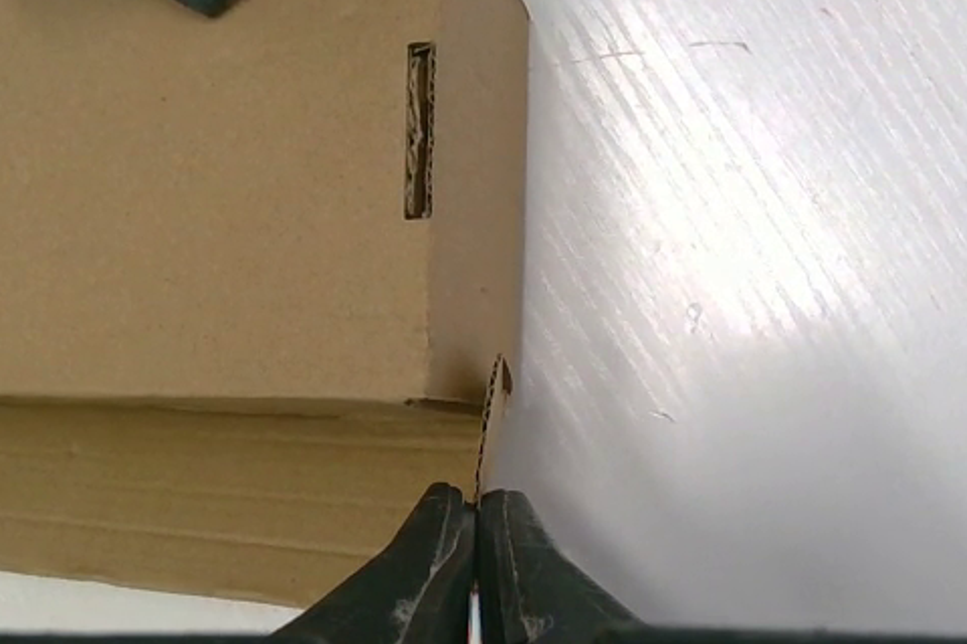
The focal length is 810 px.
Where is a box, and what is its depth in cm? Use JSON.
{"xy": [196, 261], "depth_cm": 15.0}
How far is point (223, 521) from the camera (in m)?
0.185
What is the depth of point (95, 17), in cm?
16.1
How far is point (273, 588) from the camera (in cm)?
17.9
